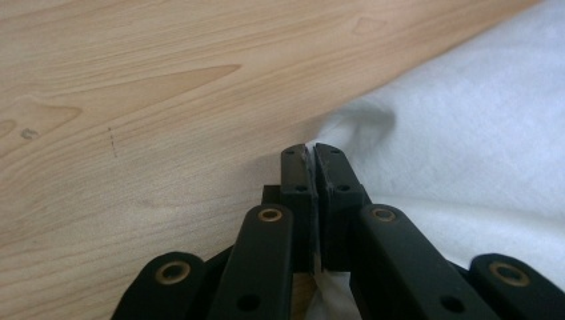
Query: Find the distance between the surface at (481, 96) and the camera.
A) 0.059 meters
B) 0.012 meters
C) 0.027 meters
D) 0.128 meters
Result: D)
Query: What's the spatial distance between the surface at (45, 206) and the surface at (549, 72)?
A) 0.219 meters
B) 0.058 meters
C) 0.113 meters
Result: A)
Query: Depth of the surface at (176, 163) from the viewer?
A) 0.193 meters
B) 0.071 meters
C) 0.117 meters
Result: C)
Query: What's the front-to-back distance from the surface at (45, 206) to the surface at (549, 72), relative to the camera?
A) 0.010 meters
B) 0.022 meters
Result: B)
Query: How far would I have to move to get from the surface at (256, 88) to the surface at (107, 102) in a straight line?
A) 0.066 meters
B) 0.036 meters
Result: A)
